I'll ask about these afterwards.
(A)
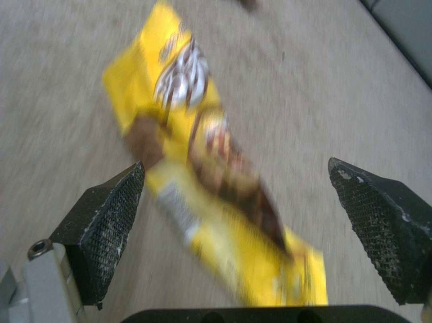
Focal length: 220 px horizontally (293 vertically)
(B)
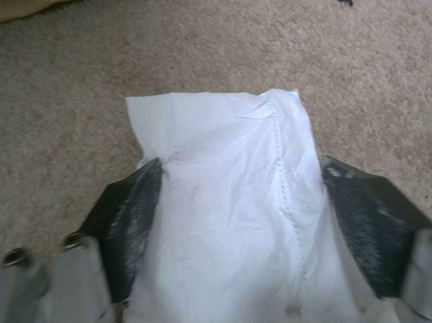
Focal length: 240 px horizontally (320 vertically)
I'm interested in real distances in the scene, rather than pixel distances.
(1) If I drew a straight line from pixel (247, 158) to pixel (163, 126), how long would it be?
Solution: 4.9 cm
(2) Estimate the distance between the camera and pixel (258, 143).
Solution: 14.0 cm
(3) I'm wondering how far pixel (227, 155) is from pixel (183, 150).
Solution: 2.5 cm
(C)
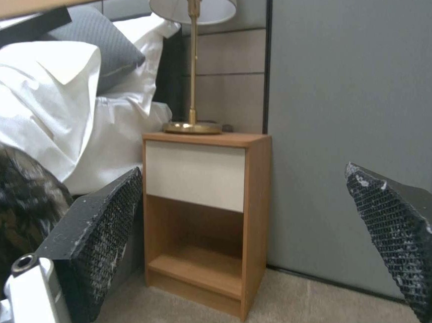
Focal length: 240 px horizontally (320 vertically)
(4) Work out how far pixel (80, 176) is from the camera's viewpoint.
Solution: 61.4 cm
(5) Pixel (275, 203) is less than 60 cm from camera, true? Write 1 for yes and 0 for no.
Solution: 0
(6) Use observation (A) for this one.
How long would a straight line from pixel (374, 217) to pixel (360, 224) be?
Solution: 1.0 cm
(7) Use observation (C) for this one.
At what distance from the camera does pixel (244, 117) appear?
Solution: 106.8 cm
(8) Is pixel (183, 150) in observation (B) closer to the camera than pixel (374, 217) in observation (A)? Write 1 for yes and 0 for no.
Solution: 0
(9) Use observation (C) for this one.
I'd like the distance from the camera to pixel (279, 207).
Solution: 108.8 cm
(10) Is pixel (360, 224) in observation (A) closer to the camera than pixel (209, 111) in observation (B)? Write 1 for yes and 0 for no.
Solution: 1
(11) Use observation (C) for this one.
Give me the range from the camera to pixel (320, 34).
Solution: 91.4 cm
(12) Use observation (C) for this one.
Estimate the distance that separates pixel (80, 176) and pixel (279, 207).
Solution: 80.0 cm
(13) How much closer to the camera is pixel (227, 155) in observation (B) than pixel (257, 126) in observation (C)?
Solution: 91.7 cm
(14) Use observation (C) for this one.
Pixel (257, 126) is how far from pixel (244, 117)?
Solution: 6.1 cm
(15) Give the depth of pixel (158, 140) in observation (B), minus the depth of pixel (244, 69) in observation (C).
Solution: -89.8 cm
